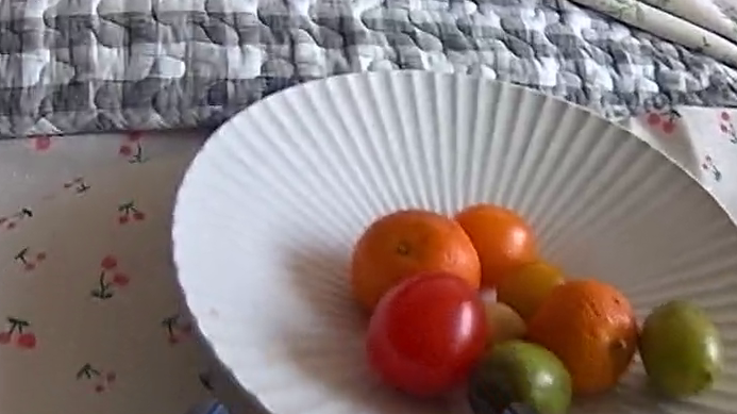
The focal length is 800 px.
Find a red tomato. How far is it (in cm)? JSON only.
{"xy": [425, 341], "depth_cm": 22.4}
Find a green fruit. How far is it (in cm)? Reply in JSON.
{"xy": [680, 335], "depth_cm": 23.1}
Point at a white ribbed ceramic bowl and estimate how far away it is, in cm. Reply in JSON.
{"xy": [278, 196], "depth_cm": 28.8}
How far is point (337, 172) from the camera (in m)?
0.310
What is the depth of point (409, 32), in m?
0.381
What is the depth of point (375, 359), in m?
0.229
